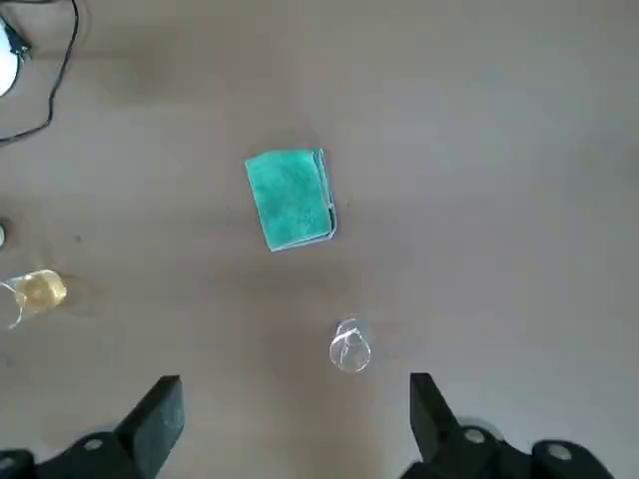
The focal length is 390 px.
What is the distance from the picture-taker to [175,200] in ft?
2.082

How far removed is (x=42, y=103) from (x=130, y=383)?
511mm

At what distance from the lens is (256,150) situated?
0.600 metres

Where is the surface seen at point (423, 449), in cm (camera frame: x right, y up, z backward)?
(3.2, -6.5, -11.9)

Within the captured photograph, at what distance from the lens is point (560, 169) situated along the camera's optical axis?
541mm

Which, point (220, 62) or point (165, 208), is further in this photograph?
point (165, 208)

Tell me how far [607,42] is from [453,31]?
19.7cm

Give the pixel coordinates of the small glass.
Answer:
(350, 346)

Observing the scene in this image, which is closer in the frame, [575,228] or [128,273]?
[575,228]

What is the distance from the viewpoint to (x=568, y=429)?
60.7cm

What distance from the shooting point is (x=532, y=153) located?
0.543 meters

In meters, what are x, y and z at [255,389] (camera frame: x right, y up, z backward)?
(-0.115, -0.261, -0.676)

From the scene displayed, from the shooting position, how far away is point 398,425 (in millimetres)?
649

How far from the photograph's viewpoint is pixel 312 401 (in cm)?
66.4

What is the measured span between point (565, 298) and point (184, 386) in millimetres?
649

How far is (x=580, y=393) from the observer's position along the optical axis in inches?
23.41

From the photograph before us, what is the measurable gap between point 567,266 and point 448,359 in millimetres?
225

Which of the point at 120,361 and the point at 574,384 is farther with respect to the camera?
the point at 120,361
